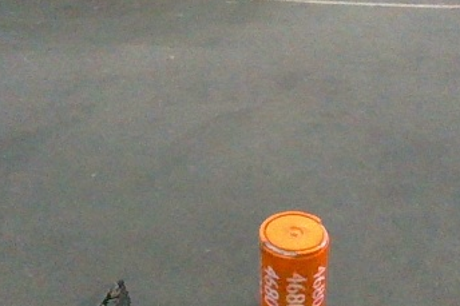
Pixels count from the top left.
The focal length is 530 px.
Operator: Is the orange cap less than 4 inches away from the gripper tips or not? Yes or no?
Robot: No
